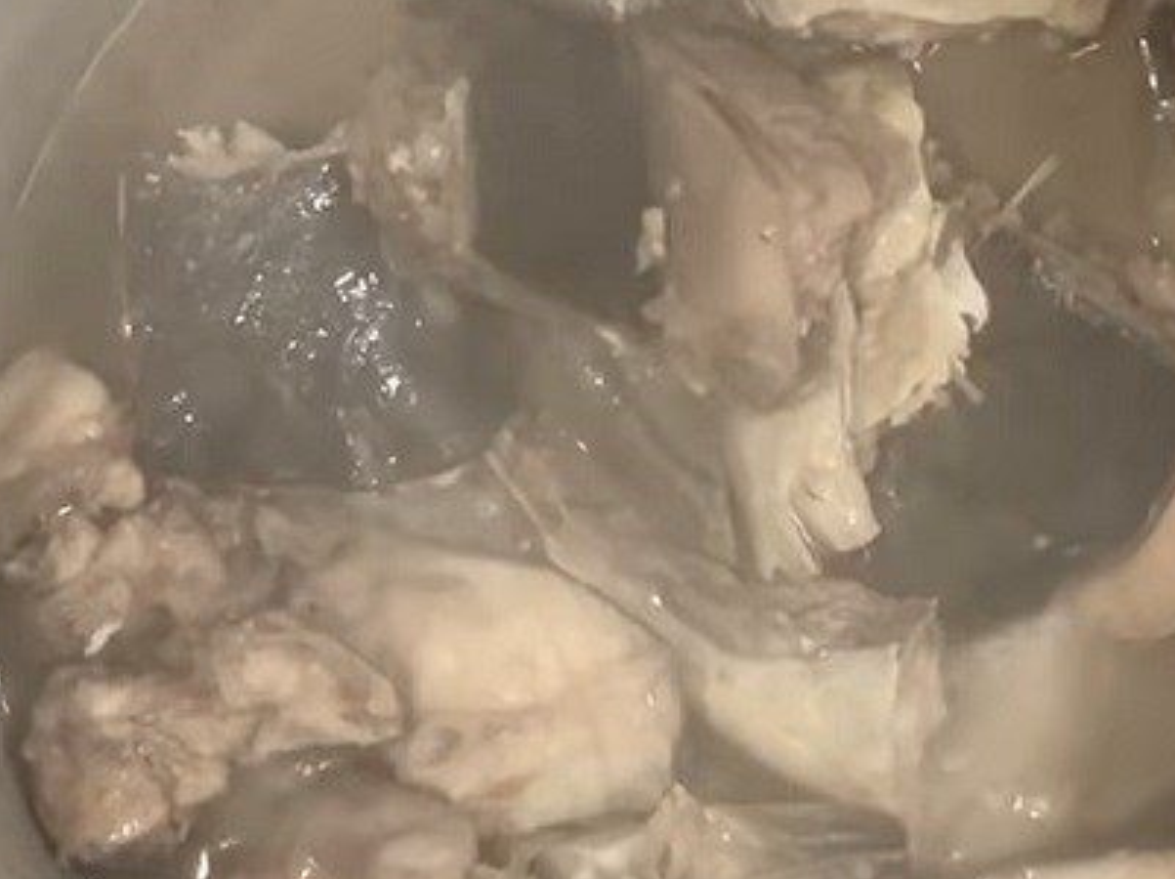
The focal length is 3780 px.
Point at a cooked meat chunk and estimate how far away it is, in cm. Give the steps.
Pixel: (801, 273)
Edge pixels: (760, 45), (842, 549)
Size in pixels = sqrt((842 - 760)^2 + (549 - 45)^2) = 511 px
Physical size: about 8.3 cm
Distance from the camera = focal length * physical size / size in pixels = 3780 * 8.3 / 511 = 61.4 cm
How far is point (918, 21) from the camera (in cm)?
61.3
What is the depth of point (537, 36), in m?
0.620
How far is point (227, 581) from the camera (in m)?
0.609
